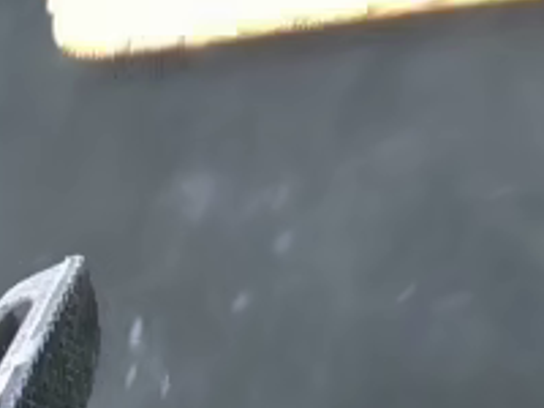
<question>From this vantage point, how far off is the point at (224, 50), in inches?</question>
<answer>17.8 in</answer>
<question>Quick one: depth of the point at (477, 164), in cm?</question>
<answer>38.1 cm</answer>
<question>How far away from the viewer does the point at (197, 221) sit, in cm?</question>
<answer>38.0 cm</answer>
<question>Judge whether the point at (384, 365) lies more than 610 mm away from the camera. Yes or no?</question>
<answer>no</answer>
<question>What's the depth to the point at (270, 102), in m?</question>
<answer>0.424 m</answer>
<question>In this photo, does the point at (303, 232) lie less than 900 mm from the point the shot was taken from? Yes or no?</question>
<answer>yes</answer>
